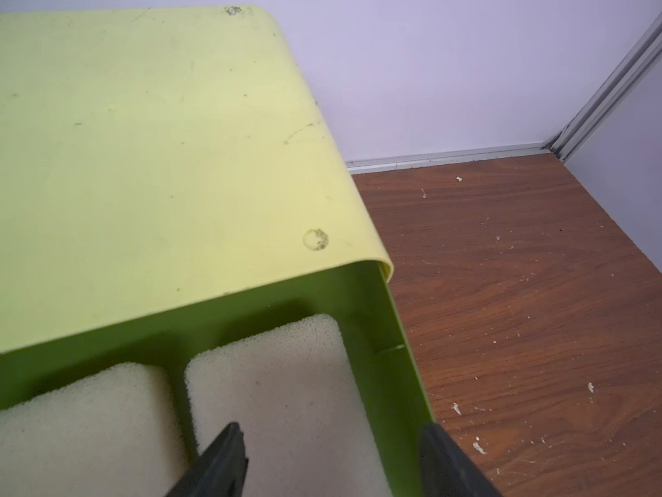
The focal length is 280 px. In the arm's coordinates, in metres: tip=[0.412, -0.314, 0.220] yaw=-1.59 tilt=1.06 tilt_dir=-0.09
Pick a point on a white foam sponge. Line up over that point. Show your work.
White foam sponge: at (276, 378)
Where the gripper would land: (322, 432)
Gap right in the picture ≈ -0.020 m
Gap up in the picture ≈ 0.019 m
Picture right, in the arm's axes = (cos(yaw), sin(yaw)) = (cos(-1.59), sin(-1.59)) = (-0.019, -1.000)
Picture up, in the arm's axes = (-sin(yaw), cos(yaw)) = (1.000, -0.019)
Move = gap right * picture right + gap up * picture up = -0.020 * (-0.019, -1.000) + 0.019 * (1.000, -0.019) = (0.019, 0.020) m
Target = tip + move = (0.412, -0.314) + (0.019, 0.020) = (0.431, -0.294) m
Distance to move = sqrt(0.019^2 + 0.020^2) = 0.028 m
Lined up already (within 0.02 m)? 0.028 >= 0.02, so no
